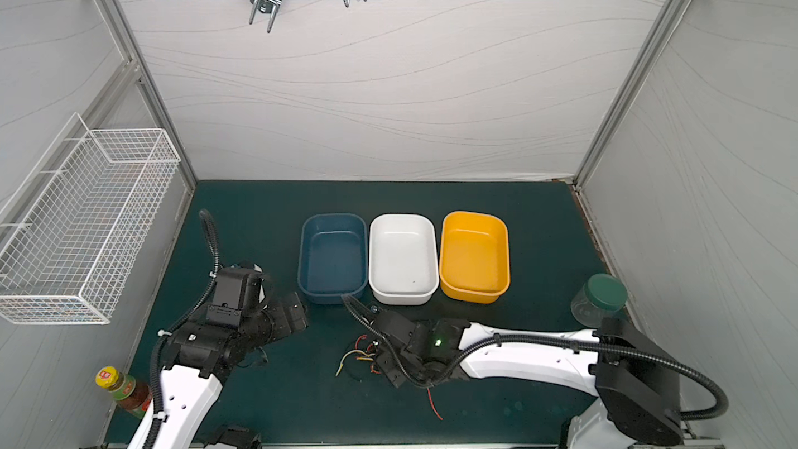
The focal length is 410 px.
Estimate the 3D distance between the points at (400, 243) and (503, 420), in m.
0.474
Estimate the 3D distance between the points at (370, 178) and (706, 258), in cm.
83.5
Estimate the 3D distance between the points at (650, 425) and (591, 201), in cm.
93.9
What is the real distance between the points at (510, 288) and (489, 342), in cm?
42.2
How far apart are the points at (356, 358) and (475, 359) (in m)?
0.363
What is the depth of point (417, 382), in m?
0.620
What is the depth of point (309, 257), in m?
1.051
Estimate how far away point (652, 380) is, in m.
0.471
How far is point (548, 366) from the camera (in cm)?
48.9
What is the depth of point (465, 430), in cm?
80.9
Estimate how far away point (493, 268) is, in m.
1.040
